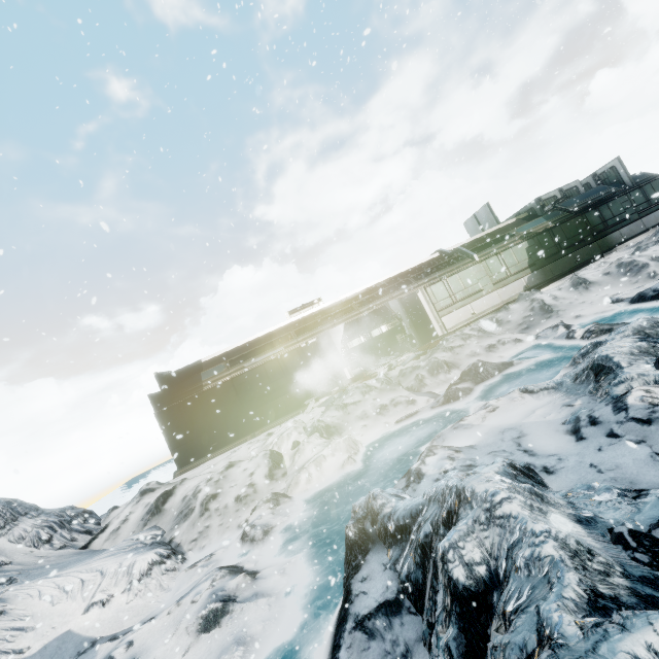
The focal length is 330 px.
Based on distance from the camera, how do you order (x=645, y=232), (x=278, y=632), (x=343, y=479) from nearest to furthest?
1. (x=278, y=632)
2. (x=343, y=479)
3. (x=645, y=232)

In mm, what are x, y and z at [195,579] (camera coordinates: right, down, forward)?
(-2552, 4742, 6258)

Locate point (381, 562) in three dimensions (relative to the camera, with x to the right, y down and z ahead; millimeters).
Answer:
(603, 2704, 3820)

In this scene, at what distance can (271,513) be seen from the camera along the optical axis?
7.47m

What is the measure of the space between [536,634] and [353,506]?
3.53m

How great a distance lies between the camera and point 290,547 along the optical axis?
607cm

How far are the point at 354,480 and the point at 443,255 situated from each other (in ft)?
54.3

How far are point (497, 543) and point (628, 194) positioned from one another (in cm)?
2613

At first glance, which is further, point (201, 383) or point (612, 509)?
point (201, 383)

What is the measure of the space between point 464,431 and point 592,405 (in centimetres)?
238

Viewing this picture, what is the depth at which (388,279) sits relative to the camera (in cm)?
2005

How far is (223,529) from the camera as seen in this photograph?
788 cm

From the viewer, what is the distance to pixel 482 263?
17938 mm

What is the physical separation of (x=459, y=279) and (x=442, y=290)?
1220 mm

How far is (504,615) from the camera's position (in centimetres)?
205

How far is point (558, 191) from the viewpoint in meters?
21.6

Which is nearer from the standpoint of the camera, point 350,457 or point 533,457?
point 533,457

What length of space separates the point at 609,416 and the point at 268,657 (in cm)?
545

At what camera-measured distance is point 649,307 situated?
9703mm

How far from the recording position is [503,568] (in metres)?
2.26

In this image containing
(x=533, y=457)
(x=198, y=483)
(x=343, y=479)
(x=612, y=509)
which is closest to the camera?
(x=612, y=509)

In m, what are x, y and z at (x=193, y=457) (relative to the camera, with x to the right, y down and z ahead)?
(-6.08, 5.71, 14.68)

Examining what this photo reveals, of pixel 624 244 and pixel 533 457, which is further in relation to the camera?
pixel 624 244
